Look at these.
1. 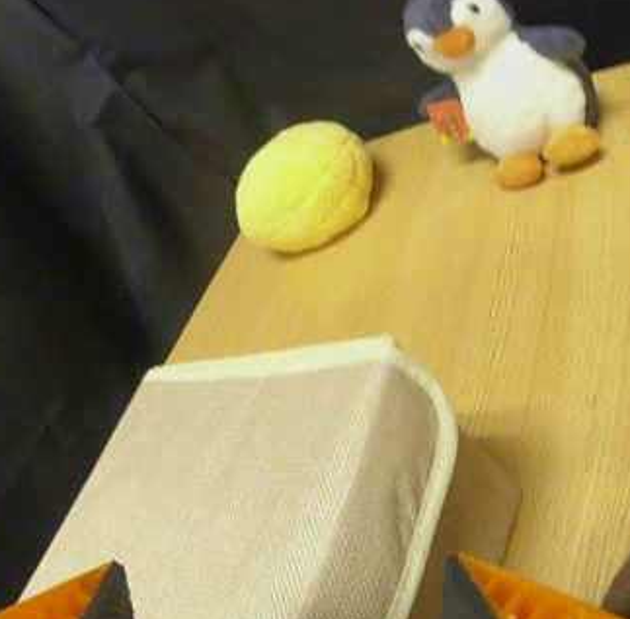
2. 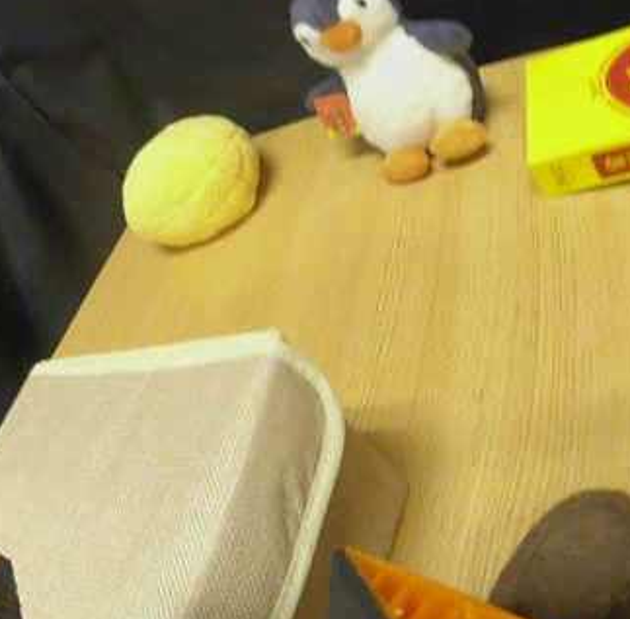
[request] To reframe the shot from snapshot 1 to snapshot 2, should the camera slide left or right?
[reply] right
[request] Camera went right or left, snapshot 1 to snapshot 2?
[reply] right
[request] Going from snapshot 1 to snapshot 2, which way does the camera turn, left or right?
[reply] right
